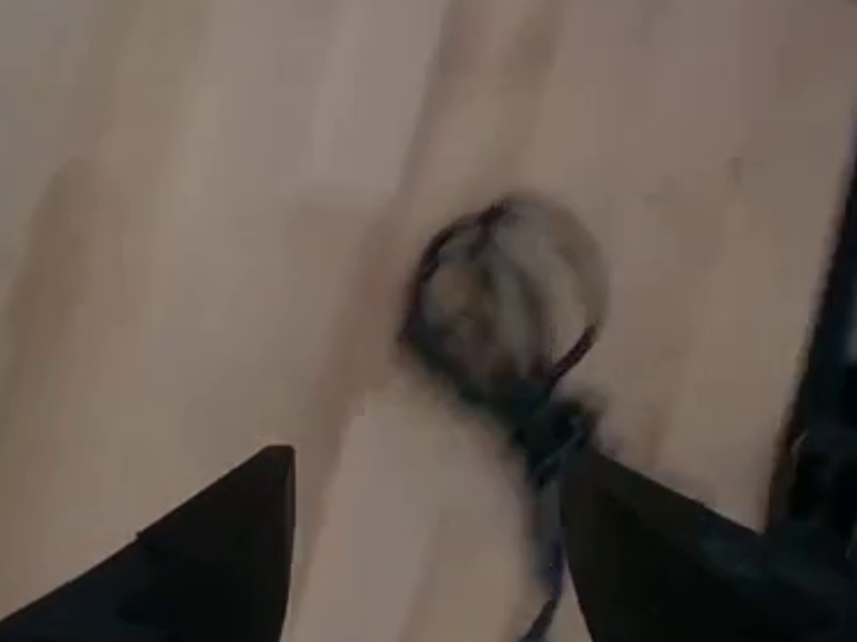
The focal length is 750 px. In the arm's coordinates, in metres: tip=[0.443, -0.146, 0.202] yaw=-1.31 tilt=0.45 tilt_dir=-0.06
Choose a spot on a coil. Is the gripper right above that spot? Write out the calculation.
Coil: at (504, 303)
Spot straight below the gripper: (321, 442)
Error right in the picture: about 0.077 m
Error up in the picture: about 0.059 m
Picture right, in the arm's axes = (cos(yaw), sin(yaw)) = (cos(-1.31), sin(-1.31)) = (0.258, -0.966)
Picture up, in the arm's axes = (-sin(yaw), cos(yaw)) = (0.966, 0.258)
Move = error right * picture right + error up * picture up = 0.077 * (0.258, -0.966) + 0.059 * (0.966, 0.258) = (0.077, -0.059) m
Goal = tip + move = (0.443, -0.146) + (0.077, -0.059) = (0.520, -0.205) m
Distance to move = sqrt(0.077^2 + (-0.059)^2) = 0.097 m
Lined up (within 0.02 m)? 0.097 >= 0.02, so no
